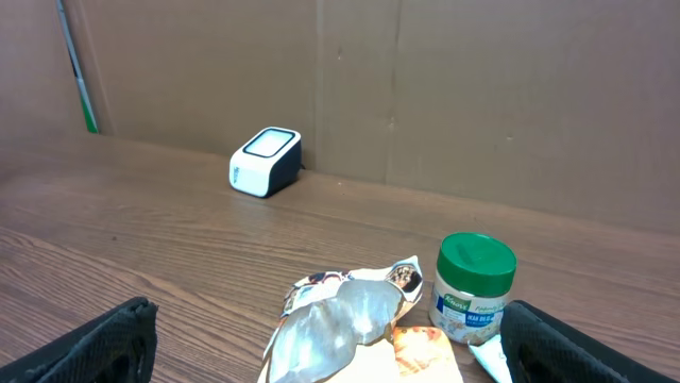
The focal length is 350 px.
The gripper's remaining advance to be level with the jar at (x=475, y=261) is 17 cm.
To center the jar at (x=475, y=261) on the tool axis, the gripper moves 12 cm right and 11 cm down.
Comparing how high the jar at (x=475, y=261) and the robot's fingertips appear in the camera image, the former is higher.
